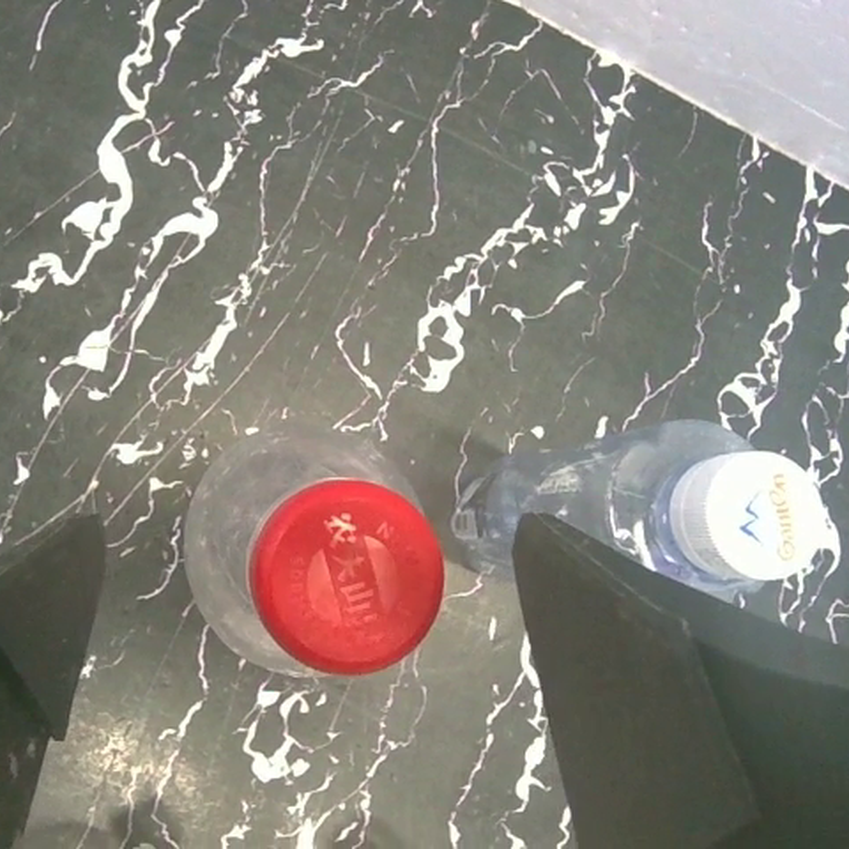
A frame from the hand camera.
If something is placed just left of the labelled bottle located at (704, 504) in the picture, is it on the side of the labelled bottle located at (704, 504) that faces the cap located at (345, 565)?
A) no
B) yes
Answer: B)
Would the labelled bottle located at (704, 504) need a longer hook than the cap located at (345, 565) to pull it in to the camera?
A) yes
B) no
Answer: A)
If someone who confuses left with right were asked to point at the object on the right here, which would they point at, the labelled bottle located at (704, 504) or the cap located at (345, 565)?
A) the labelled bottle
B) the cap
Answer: B)
